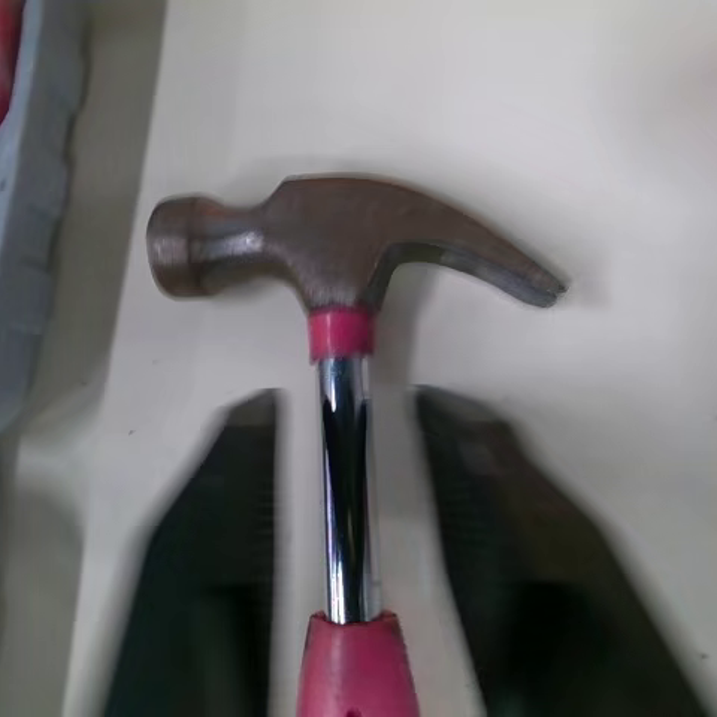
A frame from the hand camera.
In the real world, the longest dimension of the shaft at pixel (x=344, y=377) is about 4.2 centimeters.
